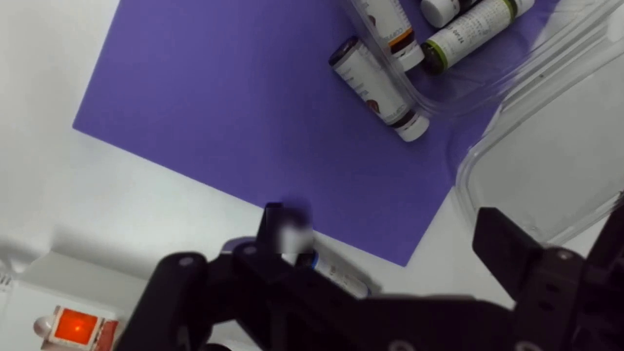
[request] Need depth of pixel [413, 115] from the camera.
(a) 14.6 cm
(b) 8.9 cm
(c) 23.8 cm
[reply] c
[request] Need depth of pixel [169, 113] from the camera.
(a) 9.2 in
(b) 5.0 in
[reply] a
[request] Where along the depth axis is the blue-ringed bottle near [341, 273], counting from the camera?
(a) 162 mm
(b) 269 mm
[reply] b
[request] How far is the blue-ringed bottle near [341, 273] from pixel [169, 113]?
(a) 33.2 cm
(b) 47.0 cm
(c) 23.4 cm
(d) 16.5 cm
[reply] d
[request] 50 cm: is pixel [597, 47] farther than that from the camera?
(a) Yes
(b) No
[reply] b
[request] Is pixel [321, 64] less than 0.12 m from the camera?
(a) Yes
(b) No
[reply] b
